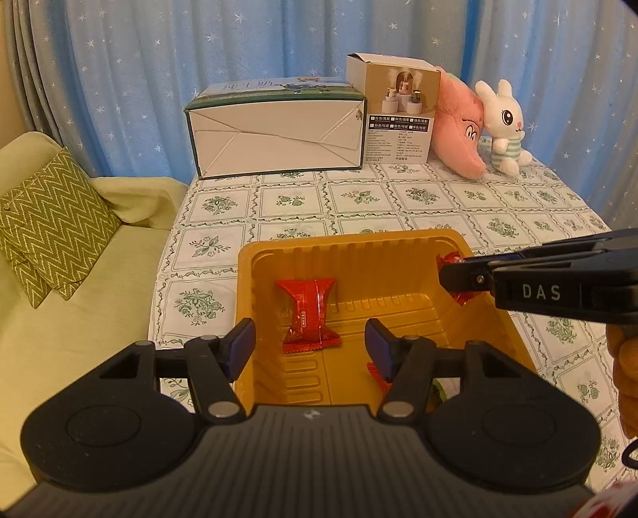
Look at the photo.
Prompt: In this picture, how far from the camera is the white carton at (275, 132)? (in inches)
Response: 16.7 in

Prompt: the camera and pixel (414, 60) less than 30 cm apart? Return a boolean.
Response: false

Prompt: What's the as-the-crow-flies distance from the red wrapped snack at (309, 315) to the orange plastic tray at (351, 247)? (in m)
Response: 0.070 m

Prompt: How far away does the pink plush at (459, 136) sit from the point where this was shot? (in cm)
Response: 46.0 cm

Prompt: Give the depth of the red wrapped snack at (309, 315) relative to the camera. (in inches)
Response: 9.6 in

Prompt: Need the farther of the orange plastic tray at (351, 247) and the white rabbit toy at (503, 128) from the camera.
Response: the white rabbit toy

